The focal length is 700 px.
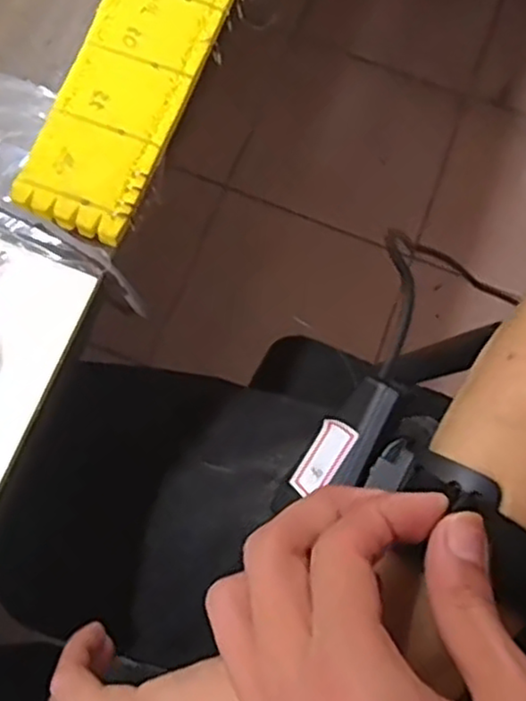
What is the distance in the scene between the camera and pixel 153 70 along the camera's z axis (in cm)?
33.4

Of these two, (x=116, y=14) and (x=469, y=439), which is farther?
(x=116, y=14)

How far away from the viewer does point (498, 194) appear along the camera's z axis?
1.099 m

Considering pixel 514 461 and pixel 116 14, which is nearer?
pixel 514 461

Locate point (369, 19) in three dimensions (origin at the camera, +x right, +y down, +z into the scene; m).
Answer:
(0.168, -0.528, 1.093)

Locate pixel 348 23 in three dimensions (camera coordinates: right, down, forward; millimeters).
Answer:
(135, -521, 1090)

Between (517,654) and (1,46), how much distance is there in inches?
13.62

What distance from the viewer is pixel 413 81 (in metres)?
1.096

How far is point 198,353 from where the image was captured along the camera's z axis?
111.2 cm

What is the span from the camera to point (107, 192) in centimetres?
31.6

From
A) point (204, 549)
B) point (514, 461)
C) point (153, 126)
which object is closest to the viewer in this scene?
point (514, 461)

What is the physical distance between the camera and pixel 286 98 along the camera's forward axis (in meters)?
1.081

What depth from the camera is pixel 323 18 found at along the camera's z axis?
1088 millimetres

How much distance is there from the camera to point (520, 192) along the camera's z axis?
3.593 feet

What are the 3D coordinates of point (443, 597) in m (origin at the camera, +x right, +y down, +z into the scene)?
(0.050, 0.069, 0.206)

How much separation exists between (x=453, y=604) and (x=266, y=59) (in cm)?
102.0

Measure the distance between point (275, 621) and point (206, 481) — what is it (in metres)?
0.219

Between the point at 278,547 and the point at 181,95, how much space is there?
0.740ft

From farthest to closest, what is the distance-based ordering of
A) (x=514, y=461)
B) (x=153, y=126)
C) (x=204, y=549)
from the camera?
1. (x=204, y=549)
2. (x=153, y=126)
3. (x=514, y=461)

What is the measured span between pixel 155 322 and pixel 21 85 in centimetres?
75.1

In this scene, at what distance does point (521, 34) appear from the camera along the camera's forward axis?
1123 mm

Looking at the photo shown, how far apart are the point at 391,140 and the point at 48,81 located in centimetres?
83.5
